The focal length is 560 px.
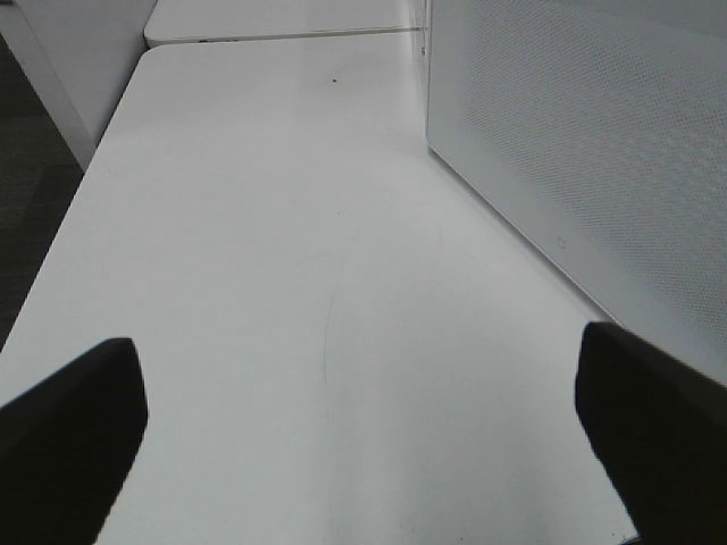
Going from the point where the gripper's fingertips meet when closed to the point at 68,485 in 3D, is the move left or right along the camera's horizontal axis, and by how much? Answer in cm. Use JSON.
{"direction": "left", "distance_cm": 4.8}

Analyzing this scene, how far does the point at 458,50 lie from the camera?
440 mm

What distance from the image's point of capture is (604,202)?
1.203 feet

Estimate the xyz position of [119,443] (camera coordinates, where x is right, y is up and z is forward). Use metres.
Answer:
(-0.047, -0.038, 0.110)

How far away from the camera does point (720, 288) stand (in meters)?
0.314

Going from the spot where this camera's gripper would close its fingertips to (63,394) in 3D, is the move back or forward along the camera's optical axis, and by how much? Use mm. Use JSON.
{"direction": "back", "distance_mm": 28}

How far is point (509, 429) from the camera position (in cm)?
36.8

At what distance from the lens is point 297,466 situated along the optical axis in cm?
36.2

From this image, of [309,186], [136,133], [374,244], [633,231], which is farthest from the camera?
[136,133]

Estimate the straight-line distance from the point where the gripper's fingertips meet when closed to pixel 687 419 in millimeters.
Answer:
61

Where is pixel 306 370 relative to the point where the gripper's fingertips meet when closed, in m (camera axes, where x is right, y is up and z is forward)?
(-0.040, -0.057, 0.285)

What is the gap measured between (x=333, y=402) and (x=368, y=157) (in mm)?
261

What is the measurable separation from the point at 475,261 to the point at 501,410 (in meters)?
0.129

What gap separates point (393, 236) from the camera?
48.6 centimetres

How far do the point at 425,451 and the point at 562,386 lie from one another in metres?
0.106

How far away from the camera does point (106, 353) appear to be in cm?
10.7

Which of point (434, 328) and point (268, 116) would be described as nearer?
point (434, 328)

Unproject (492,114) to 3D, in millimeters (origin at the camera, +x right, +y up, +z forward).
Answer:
(101, 103, 433)

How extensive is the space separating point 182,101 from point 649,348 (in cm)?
62.3

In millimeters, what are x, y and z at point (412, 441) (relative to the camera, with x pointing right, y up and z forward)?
(34, -126, 367)

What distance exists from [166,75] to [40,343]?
1.222ft

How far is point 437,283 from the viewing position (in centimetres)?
45.0

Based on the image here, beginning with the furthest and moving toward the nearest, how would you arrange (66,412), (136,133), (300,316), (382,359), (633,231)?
(136,133) → (300,316) → (382,359) → (633,231) → (66,412)

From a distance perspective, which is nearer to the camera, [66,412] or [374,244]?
[66,412]

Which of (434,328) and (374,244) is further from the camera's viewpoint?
(374,244)

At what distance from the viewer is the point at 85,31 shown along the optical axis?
59.4 centimetres

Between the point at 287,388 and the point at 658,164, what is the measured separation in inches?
10.83
